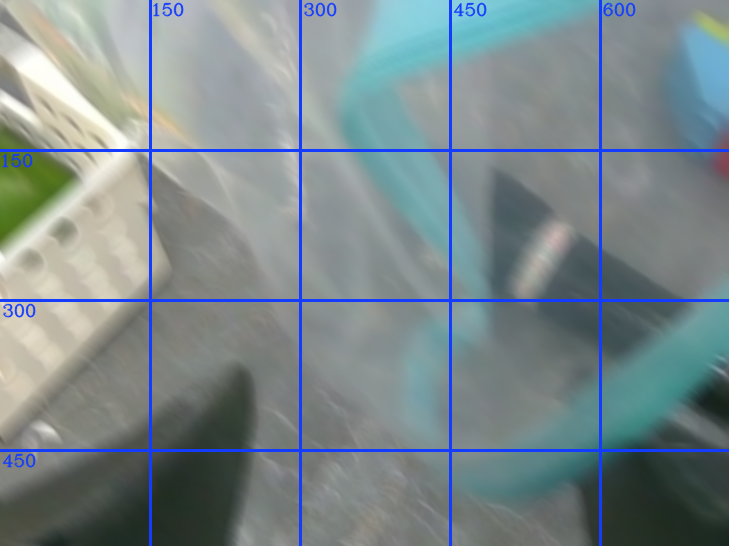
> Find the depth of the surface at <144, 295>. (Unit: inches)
12.8 inches
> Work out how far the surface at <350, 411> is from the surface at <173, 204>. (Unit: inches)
5.0 inches
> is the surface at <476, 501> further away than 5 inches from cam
yep
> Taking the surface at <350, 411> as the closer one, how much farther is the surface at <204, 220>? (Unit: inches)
1.8 inches
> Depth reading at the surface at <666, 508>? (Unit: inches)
3.5 inches
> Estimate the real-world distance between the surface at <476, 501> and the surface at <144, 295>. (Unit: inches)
6.3 inches
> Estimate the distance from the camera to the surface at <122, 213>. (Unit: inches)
10.8 inches
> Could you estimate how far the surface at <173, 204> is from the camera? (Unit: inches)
13.7 inches
